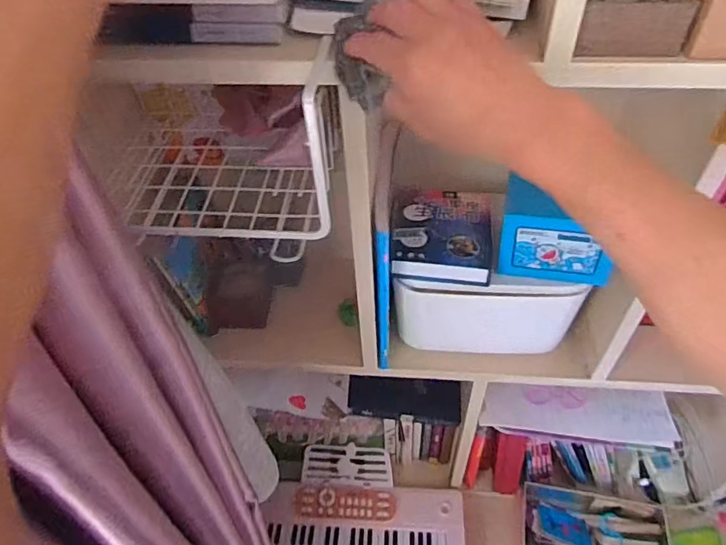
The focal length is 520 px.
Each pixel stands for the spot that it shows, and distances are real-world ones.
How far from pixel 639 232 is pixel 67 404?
0.365 metres

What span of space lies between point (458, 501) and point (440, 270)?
0.601m

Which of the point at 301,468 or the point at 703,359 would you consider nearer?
the point at 703,359

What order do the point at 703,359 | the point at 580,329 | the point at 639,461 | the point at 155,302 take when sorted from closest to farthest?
the point at 703,359, the point at 155,302, the point at 580,329, the point at 639,461

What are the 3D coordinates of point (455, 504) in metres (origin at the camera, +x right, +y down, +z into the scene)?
(0.178, 0.443, 0.994)

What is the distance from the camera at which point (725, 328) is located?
27.6 cm

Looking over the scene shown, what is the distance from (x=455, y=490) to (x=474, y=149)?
86.6cm

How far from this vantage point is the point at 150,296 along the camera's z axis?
0.413m

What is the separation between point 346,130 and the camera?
1.433 feet

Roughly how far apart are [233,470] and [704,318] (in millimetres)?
543

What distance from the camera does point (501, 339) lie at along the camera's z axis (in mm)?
696

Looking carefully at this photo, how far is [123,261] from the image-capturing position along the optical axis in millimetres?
371

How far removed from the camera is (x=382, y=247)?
1.775 feet

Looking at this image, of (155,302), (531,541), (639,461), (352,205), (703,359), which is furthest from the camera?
(639,461)

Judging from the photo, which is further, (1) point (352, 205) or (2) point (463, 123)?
(1) point (352, 205)

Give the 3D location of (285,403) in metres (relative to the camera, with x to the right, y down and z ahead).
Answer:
(-0.126, 0.214, 0.853)

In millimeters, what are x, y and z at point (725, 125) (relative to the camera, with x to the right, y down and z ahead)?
(274, -111, 391)

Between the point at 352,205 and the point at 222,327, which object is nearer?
the point at 352,205

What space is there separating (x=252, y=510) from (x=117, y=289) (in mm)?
466

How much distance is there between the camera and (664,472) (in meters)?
1.003

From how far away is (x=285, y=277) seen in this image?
2.609 ft

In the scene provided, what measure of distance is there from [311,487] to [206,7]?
886mm

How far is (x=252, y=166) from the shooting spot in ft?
1.743
